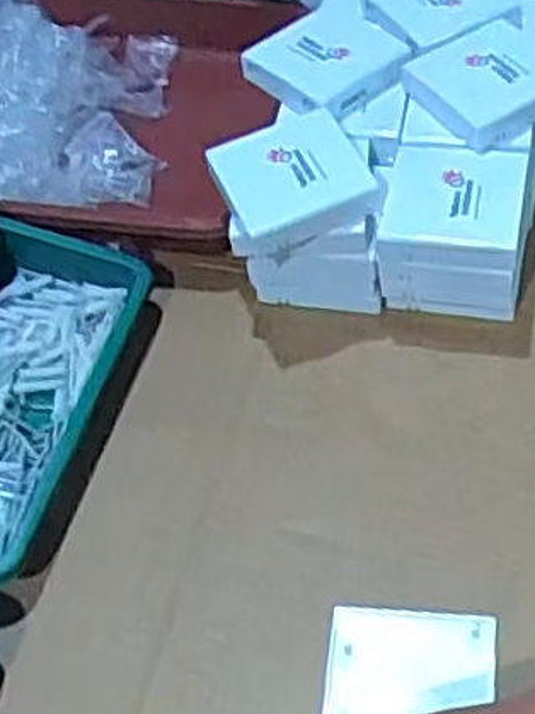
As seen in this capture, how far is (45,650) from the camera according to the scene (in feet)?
1.893

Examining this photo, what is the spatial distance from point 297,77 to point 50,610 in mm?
374

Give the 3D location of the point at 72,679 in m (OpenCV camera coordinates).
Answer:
(-0.103, 0.171, 0.567)

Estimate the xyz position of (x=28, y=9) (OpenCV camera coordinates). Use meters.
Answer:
(-0.197, -0.287, 0.854)

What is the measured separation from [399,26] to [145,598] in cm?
41.8

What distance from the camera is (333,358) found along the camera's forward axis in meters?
0.678

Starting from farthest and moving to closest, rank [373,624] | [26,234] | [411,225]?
[26,234]
[411,225]
[373,624]

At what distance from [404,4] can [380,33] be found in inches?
1.34

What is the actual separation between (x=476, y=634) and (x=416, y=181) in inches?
11.00

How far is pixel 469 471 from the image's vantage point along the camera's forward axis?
2.008 ft

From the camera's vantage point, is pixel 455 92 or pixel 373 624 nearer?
pixel 373 624

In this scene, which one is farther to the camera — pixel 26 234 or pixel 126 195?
pixel 126 195

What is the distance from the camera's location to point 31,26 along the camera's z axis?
0.833m

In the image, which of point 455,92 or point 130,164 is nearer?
point 455,92

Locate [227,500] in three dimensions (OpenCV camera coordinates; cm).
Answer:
(-2.3, 8.5, 62.2)

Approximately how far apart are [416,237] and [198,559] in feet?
0.755

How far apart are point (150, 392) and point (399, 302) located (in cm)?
17.4

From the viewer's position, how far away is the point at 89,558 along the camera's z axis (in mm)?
609

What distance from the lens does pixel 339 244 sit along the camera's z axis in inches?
25.18

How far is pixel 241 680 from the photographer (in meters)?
0.562

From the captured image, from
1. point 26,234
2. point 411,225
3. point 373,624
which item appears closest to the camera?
point 373,624

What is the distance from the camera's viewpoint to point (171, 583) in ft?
1.950

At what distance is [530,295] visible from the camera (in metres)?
0.685
